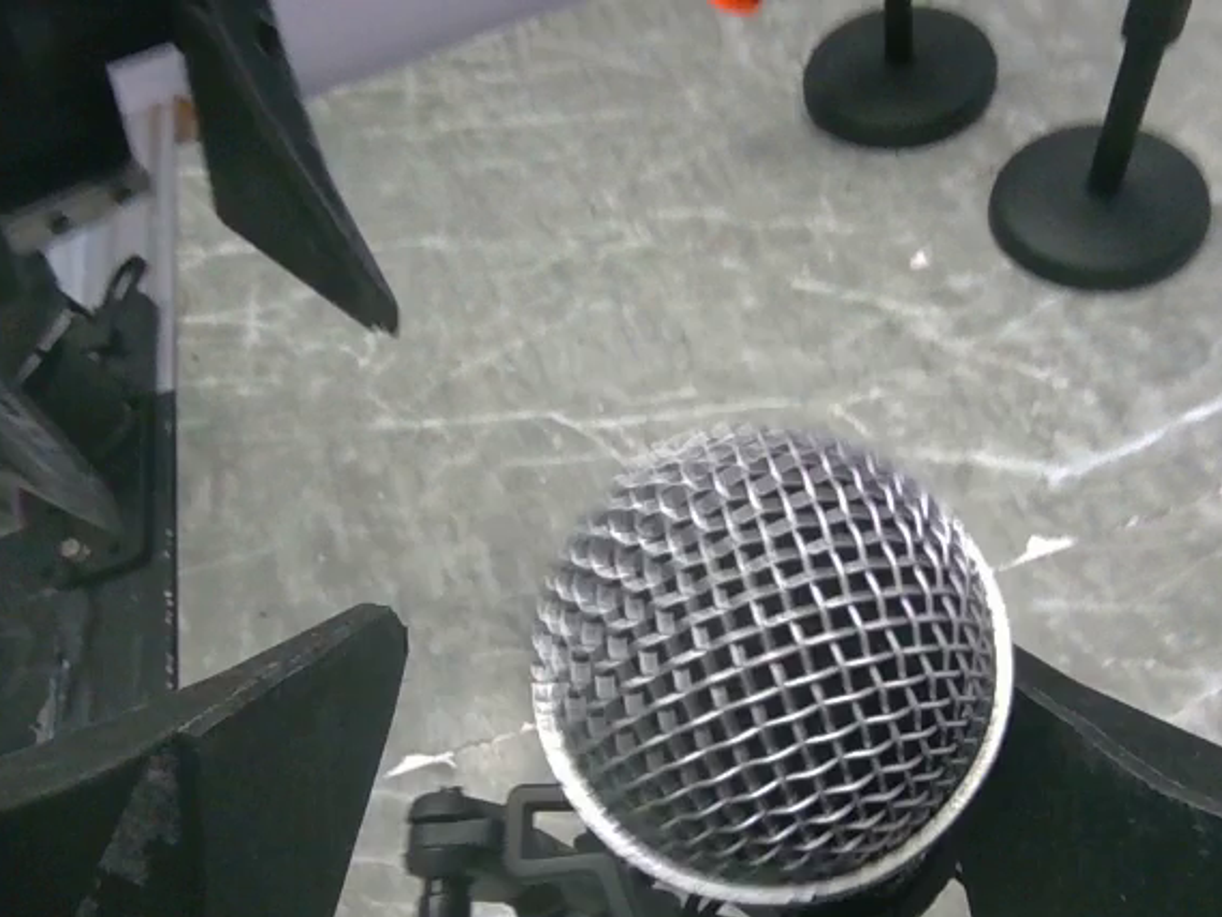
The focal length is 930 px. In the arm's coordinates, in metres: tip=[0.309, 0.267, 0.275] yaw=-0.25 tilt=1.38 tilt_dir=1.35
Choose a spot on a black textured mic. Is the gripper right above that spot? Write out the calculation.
Black textured mic: at (744, 548)
Where the gripper would land: (786, 868)
Error right in the picture ≈ 0.020 m, ignoring height (the point only appears left of the landing spot because of the viewpoint)
Error up in the picture ≈ -0.009 m, ignoring height (the point only appears above the landing spot because of the viewpoint)
Picture right, in the arm's axes = (cos(yaw), sin(yaw)) = (cos(-0.25), sin(-0.25)) = (0.969, -0.247)
Picture up, in the arm's axes = (-sin(yaw), cos(yaw)) = (0.247, 0.969)
Move = error right * picture right + error up * picture up = 0.020 * (0.969, -0.247) + (-0.009) * (0.247, 0.969) = (0.017, -0.014) m
New position = tip + move = (0.309, 0.267) + (0.017, -0.014) = (0.326, 0.253) m
Length of the move = sqrt(0.017^2 + (-0.014)^2) = 0.022 m
Lined up (within 0.02 m)? 0.022 >= 0.02, so no
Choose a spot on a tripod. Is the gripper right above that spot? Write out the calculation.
Tripod: at (486, 857)
Where the gripper would land: (786, 868)
Error right in the picture ≈ -0.045 m
Error up in the picture ≈ -0.026 m
Picture right, in the arm's axes = (cos(yaw), sin(yaw)) = (cos(-0.25), sin(-0.25)) = (0.969, -0.247)
Picture up, in the arm's axes = (-sin(yaw), cos(yaw)) = (0.247, 0.969)
Move = error right * picture right + error up * picture up = -0.045 * (0.969, -0.247) + (-0.026) * (0.247, 0.969) = (-0.050, -0.014) m
New position = tip + move = (0.309, 0.267) + (-0.050, -0.014) = (0.259, 0.253) m
Length of the move = sqrt((-0.050)^2 + (-0.014)^2) = 0.052 m
Lined up (within 0.02 m)? 0.052 >= 0.02, so no
